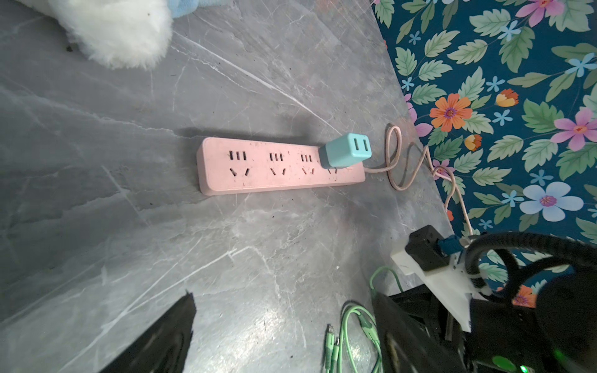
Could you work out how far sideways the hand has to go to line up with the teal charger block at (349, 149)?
From here, 6.4 centimeters right.
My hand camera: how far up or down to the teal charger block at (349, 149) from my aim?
Estimate: 2.3 centimeters up.
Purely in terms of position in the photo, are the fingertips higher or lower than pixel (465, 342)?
In the photo, the fingertips appear higher than pixel (465, 342).
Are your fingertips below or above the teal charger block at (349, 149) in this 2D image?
The fingertips appear below the teal charger block at (349, 149) in the 2D image.
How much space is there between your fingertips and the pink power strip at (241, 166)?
12.2 centimeters away.
